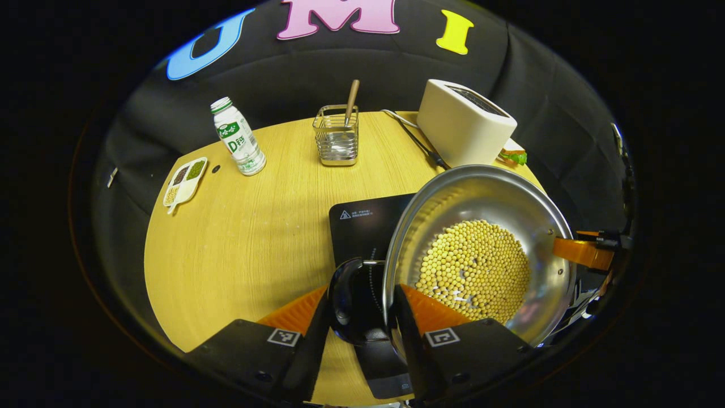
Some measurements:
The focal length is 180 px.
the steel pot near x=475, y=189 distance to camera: 189 mm
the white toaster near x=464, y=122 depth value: 251 mm
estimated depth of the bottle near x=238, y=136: 231 mm
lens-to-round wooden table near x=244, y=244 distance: 238 mm
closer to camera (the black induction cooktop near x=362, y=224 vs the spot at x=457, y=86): The black induction cooktop near x=362, y=224
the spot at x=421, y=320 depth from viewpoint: 80 mm
